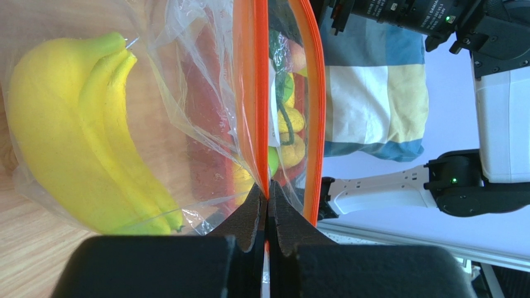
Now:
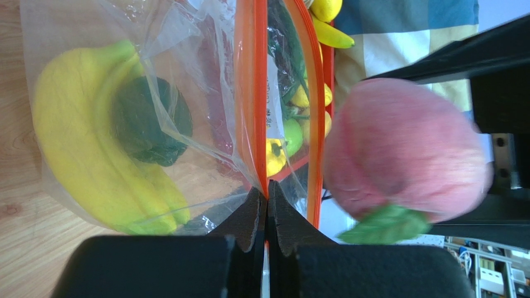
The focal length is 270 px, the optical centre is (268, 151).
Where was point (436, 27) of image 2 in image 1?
[392, 64]
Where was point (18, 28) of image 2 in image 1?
out of view
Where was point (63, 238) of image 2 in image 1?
[16, 282]
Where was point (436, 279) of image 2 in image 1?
on the gripper
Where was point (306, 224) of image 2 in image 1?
on the gripper
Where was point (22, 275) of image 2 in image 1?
out of view
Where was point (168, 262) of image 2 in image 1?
on the gripper
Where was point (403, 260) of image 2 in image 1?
on the gripper
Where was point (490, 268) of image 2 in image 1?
hidden
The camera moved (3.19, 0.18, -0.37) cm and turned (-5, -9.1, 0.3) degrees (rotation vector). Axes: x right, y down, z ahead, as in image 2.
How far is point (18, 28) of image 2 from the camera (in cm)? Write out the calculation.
Same point in image 1: out of view, so can't triangulate
Depth by eye ≈ 21.6 cm
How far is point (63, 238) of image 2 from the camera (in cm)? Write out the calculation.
Same point in image 1: (16, 282)
Lens distortion: small
Without the rotation = (16, 282) rotated by (5, 9.1, -0.3) degrees = (94, 242)
Shift in x = 94 - 63 = 31 px
Pixels from centre = 94 - 268 = -174 px
Depth = (focal length · move right - pixels from centre · move ahead) / shift = (270 · 3.19 - (-174) · (-0.37)) / 31 = (861.3 - 64.38) / 31 = 796.92 / 31 = 25.7 cm
